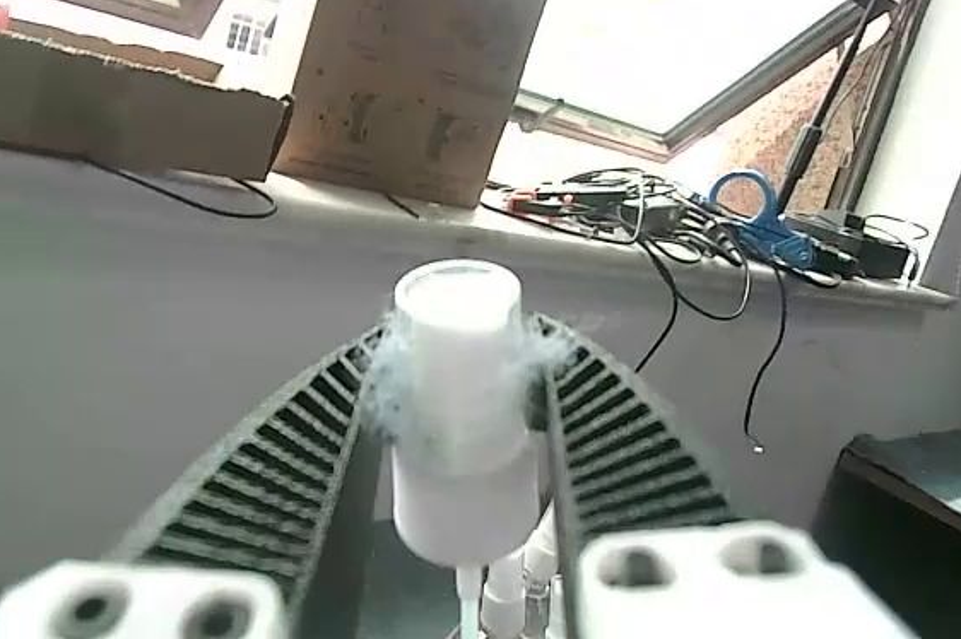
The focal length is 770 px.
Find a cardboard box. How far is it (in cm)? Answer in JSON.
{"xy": [406, 33], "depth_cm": 58.7}
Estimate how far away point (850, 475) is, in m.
1.163
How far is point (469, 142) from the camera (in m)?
0.638
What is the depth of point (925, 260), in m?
1.215
